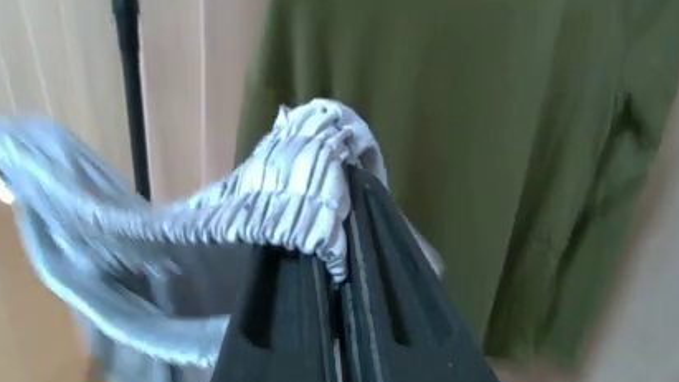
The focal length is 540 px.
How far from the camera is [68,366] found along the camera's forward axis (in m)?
1.004

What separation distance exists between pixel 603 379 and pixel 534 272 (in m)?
0.226

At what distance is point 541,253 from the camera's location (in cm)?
67.4

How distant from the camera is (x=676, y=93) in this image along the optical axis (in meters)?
0.573

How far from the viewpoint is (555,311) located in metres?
0.725

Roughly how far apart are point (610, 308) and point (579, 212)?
0.542ft

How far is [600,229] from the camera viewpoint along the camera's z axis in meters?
0.664

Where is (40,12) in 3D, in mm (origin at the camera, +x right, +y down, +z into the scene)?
(-496, -297, 851)

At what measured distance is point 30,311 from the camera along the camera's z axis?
43.50 inches

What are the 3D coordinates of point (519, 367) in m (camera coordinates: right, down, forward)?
(0.260, 0.258, 0.803)

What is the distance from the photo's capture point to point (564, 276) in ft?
2.310

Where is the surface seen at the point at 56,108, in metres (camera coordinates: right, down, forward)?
(-0.524, -0.154, 0.953)

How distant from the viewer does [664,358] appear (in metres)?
0.728

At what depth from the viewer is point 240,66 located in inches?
29.73

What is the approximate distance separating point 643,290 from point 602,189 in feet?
0.516
